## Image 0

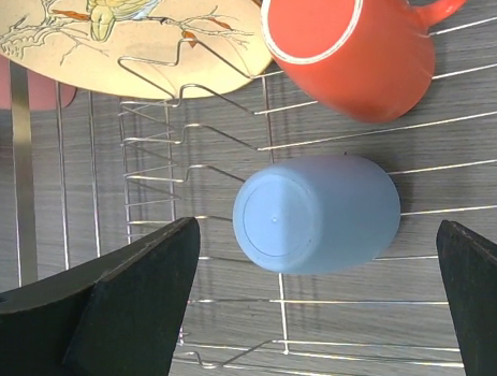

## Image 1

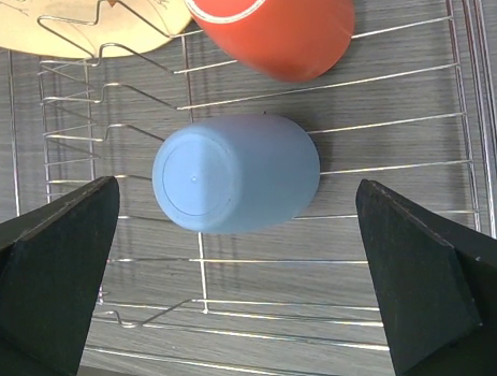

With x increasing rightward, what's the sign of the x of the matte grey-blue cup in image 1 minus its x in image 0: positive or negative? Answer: Negative
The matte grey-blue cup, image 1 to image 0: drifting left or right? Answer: Right
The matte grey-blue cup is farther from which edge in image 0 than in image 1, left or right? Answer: Left
